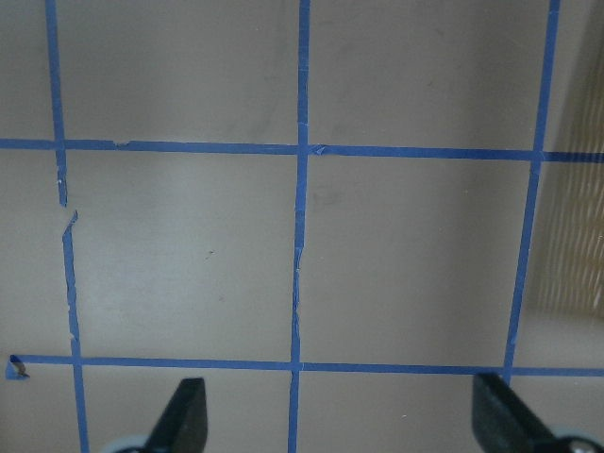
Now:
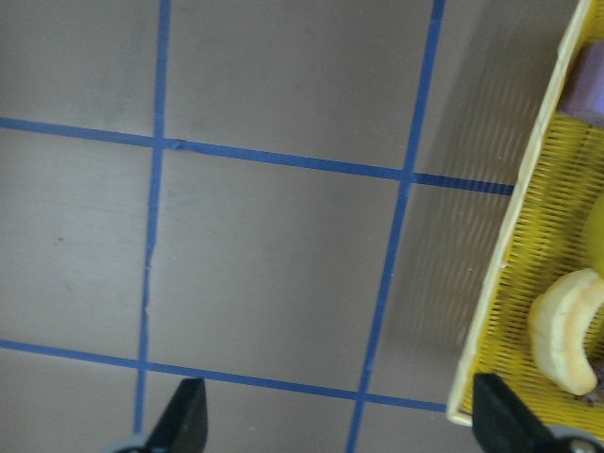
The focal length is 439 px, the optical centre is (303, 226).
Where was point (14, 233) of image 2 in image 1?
[166, 252]
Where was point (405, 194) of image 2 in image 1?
[536, 173]
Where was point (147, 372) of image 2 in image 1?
[300, 372]
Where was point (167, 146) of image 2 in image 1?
[311, 152]
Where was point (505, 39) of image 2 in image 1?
out of view
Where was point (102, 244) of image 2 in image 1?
[252, 253]
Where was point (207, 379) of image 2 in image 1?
[358, 372]
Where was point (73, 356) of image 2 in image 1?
[225, 365]
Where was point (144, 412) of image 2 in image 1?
[298, 411]
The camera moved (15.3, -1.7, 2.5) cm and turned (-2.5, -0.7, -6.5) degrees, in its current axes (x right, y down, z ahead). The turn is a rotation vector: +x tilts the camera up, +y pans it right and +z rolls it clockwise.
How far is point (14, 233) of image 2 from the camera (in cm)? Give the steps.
Match in image 1: (166, 252)
Lens distortion: small
Corrected for the turn = (166, 252) rotated by (2.5, 0.7, 6.5) degrees = (171, 218)
Shift in x = 171 - 14 = 157 px
Pixels from centre = 171 - 303 = -132 px
Depth = (focal length * move right - pixels from centre * move ahead) / shift = (439 * 15.3 - (-132) * 2.5) / 157 = (6716.7 - (-330)) / 157 = 7046.7 / 157 = 44.9 cm
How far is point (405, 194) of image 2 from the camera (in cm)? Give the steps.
Match in image 1: (536, 173)
Lens distortion: small
Corrected for the turn = (536, 173) rotated by (2.5, 0.7, 6.5) degrees = (550, 180)
Shift in x = 550 - 405 = 145 px
Pixels from centre = 550 - 303 = 247 px
Depth = (focal length * move right - pixels from centre * move ahead) / shift = (439 * 15.3 - 247 * 2.5) / 145 = (6716.7 - 617.5) / 145 = 6099.2 / 145 = 42.1 cm
